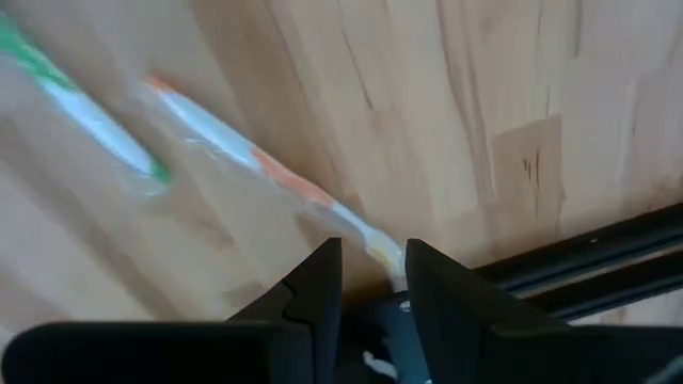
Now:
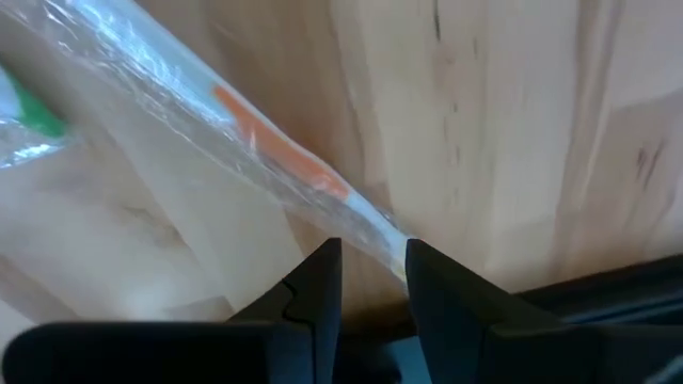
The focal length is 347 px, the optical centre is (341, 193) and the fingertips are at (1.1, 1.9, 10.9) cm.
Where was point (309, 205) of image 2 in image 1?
[309, 212]
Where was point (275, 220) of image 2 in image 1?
[289, 223]
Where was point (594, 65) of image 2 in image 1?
[471, 112]
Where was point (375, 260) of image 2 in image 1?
[358, 248]
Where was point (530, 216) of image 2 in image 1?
[461, 210]
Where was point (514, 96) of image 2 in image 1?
[426, 134]
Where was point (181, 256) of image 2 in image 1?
[231, 253]
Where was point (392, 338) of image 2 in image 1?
[379, 304]
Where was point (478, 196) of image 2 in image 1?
[421, 199]
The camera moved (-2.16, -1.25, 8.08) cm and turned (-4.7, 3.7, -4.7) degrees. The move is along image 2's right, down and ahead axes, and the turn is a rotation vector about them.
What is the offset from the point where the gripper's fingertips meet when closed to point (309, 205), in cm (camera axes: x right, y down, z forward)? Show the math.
In image 1: (309, 212)
Lens distortion: small
Without the rotation = (309, 212) rotated by (4.7, -3.7, 4.7) degrees = (286, 180)
Disparity in y = 180 - 205 = -25 px
Pixels from centre = 180 - 193 = -13 px
Depth = (focal length * move down - pixels from centre * move ahead) / disparity = (347 * (-1.25) - (-13) * 8.08) / (-25) = (-433.75 - (-105.04)) / (-25) = -328.71 / (-25) = 13.1 cm
Right of the camera = (x - centre x) * depth / focal length = (309 - 341) * 13.1 / 347 = -1.2 cm
Down from the camera = (y - centre y) * depth / focal length = (205 - 193) * 13.1 / 347 = 0.5 cm
From the fingertips = (right, down, depth) - fingertips = (-1.2, 0.5, 13.1) - (1.1, 1.9, 10.9) = (-2.3, -1.4, 2.2) cm
If I closed now, would that point be between the fingertips? no
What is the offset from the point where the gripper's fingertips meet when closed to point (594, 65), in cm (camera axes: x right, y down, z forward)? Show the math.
In image 1: (471, 112)
Lens distortion: small
Without the rotation = (471, 112) rotated by (4.7, -3.7, 4.7) degrees = (456, 94)
Disparity in x = 456 - 594 = -138 px
Pixels from centre = 456 - 341 = 115 px
Depth = (focal length * move right - pixels from centre * move ahead) / disparity = (347 * (-2.16) - 115 * 8.08) / (-138) = (-749.52 - 929.2) / (-138) = -1678.72 / (-138) = 12.2 cm
Right of the camera = (x - centre x) * depth / focal length = (594 - 341) * 12.2 / 347 = 8.9 cm
Down from the camera = (y - centre y) * depth / focal length = (65 - 193) * 12.2 / 347 = -4.5 cm
From the fingertips = (right, down, depth) - fingertips = (8.9, -4.5, 12.2) - (1.1, 1.9, 10.9) = (7.8, -6.4, 1.3) cm
If I closed now, would that point be between the fingertips? no
